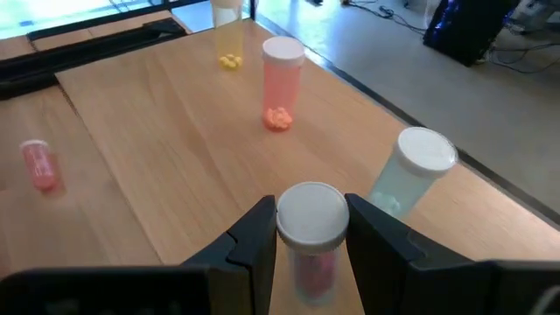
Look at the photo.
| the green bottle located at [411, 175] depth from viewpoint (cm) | 12.6 |
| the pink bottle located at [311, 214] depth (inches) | 3.8 |
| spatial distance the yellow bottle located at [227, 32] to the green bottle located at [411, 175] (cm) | 18.6 |
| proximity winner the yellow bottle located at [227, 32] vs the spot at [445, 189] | spot at [445, 189] |
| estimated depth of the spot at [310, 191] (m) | 0.104 |
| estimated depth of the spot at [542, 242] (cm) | 16.9 |
